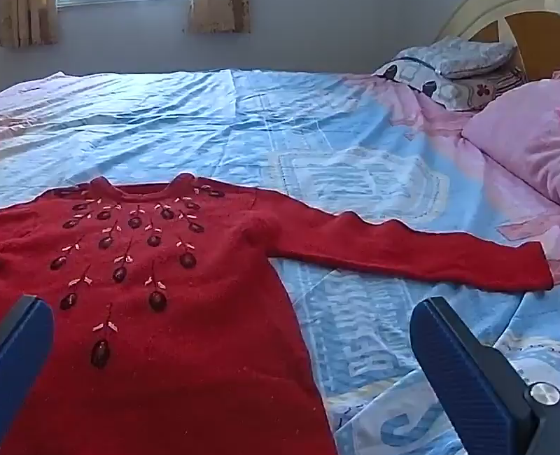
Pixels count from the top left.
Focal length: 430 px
Input: Tell me how far it is between pixel (503, 69) and pixel (149, 115).
[a] 81.3 centimetres
[b] 117.7 centimetres
[c] 56.1 centimetres
Output: b
Input: Which is nearer to the camera, would you say: pixel (302, 275) or pixel (149, 115)?
[a] pixel (302, 275)
[b] pixel (149, 115)
Output: a
Input: Let me check the distance from pixel (362, 56) to pixel (222, 101).
[a] 275.0 centimetres
[b] 79.5 centimetres
[c] 147.9 centimetres
[d] 42.8 centimetres
Output: c
Input: Which lies at the greater depth: pixel (362, 56) or pixel (109, 129)?
[a] pixel (109, 129)
[b] pixel (362, 56)
Output: b
Input: Check which of pixel (503, 69) and pixel (351, 334) is farther from the camera.
[a] pixel (503, 69)
[b] pixel (351, 334)
Output: a
Input: I want to know how far pixel (222, 101) is from the camera.
[a] 117.5 centimetres
[b] 83.3 centimetres
Output: a
Input: What distance is there between pixel (351, 334) and pixel (302, 275)?
[a] 10.1 centimetres
[b] 17.6 centimetres
[c] 3.3 centimetres
[d] 5.8 centimetres
Output: a
